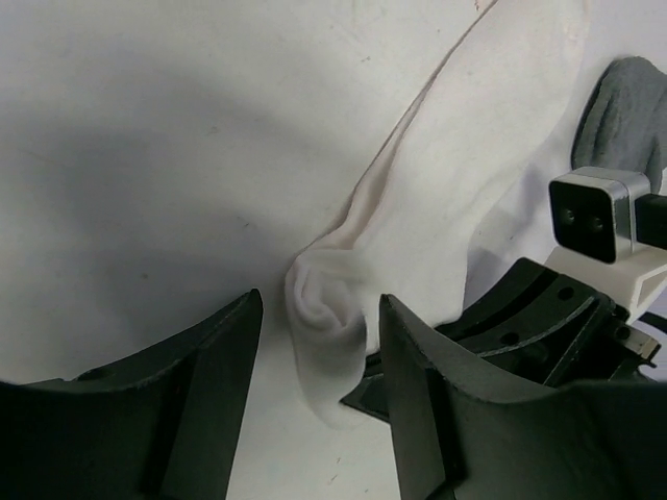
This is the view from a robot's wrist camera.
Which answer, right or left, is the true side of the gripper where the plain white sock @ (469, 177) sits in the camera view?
right
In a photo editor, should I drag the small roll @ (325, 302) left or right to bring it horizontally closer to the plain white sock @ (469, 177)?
right
